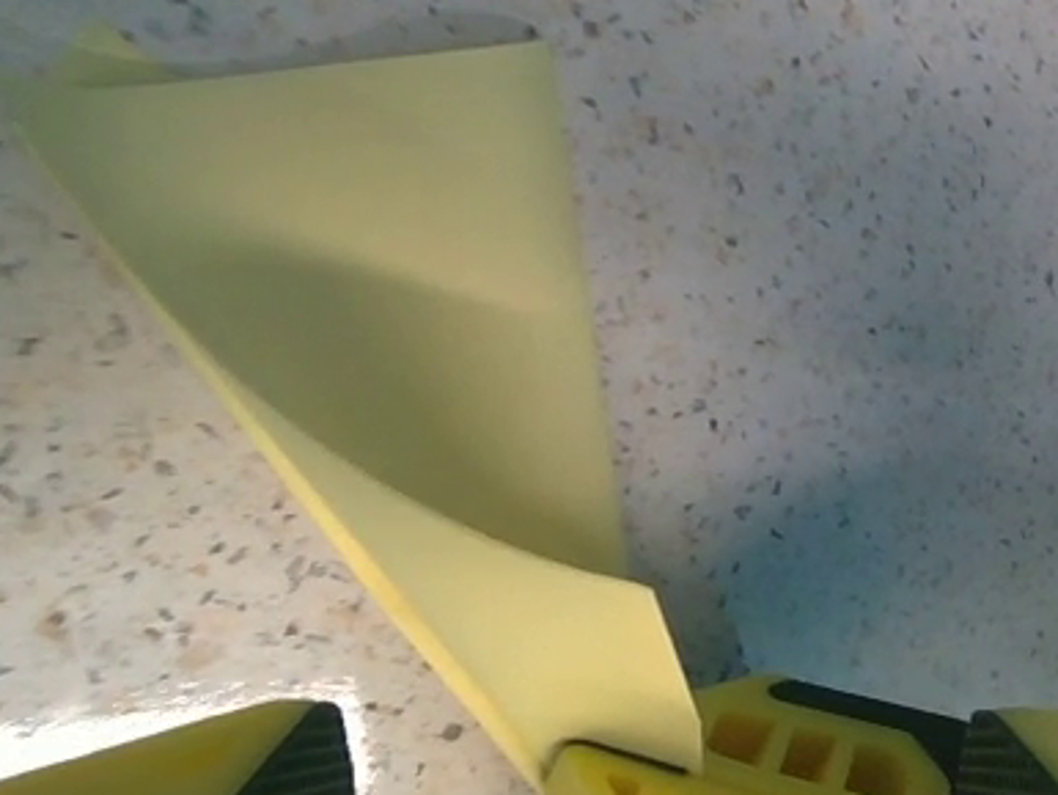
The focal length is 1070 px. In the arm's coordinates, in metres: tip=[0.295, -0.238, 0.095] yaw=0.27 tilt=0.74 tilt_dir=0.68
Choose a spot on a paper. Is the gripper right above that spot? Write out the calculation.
Paper: pixel (408, 309)
Going straight down, the gripper lands at: (288, 505)
Gap right in the picture ≈ 0.021 m
Gap up in the picture ≈ 0.026 m
Picture right, in the arm's axes = (cos(yaw), sin(yaw)) = (cos(0.27), sin(0.27)) = (0.964, 0.267)
Picture up, in the arm's axes = (-sin(yaw), cos(yaw)) = (-0.267, 0.964)
Move = gap right × picture right + gap up × picture up = 0.021 × (0.964, 0.267) + 0.026 × (-0.267, 0.964) = (0.013, 0.031) m
Goal = tip + move = (0.295, -0.238) + (0.013, 0.031) = (0.308, -0.207) m
Length of the move = √(0.013² + 0.031²) = 0.034 m
Lined up (within 0.02 m)? 0.034 ≥ 0.02, so no
